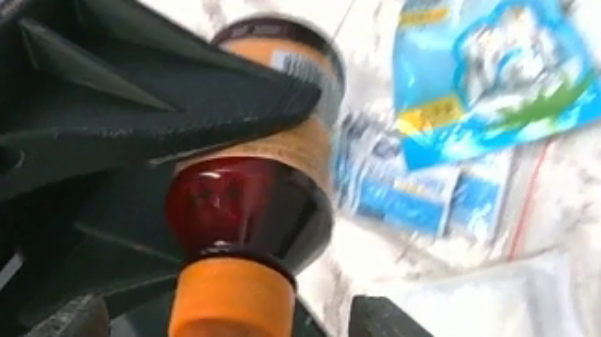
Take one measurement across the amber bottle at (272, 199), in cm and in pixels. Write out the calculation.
Physical size ≈ 4.1 cm
Edge pixels: (178, 171), (333, 217)
Size in pixels = √((333 - 178)² + (217 - 171)²) = 162 px
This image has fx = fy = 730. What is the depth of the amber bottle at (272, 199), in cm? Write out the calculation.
Distance = focal length · physical size / size in pixels = 730 · 4.1 / 162 = 18.5 cm
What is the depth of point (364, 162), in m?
0.370
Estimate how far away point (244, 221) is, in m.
0.172
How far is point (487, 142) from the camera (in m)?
0.333
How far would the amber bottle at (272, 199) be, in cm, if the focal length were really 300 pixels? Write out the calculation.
Distance = focal length · physical size / size in pixels = 300 · 4.1 / 162 = 7.6 cm
